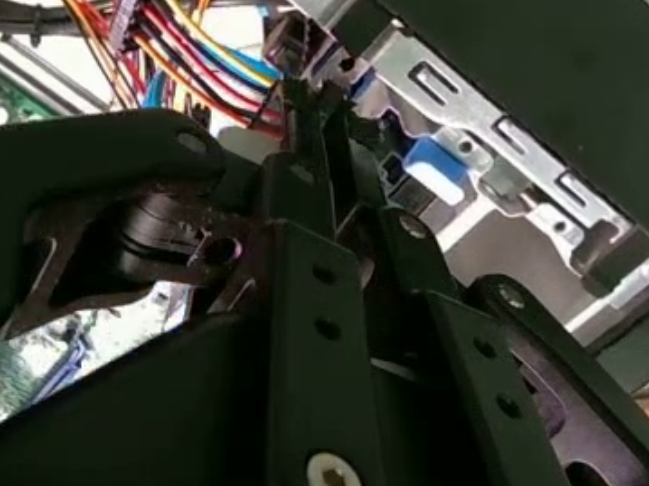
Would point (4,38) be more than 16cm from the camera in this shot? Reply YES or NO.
YES
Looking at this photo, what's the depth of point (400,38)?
around 15.7cm
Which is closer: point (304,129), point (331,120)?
point (304,129)
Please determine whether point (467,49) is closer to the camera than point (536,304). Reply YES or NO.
NO
